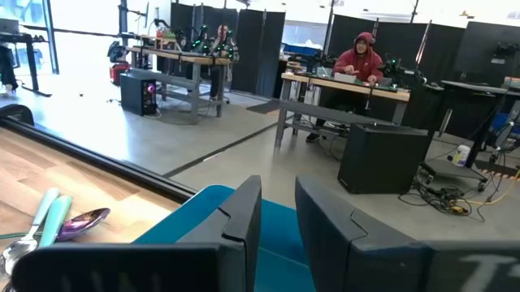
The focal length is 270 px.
Prompt: Which side of the teal handle at column 58, row 210 is its near side to the gripper, left or right, as the camera sees it?
Response: right

Prompt: Sharing only one half of the picture, right or left, which half would mostly show the pale-blue handle at column 53, row 191?
Response: left

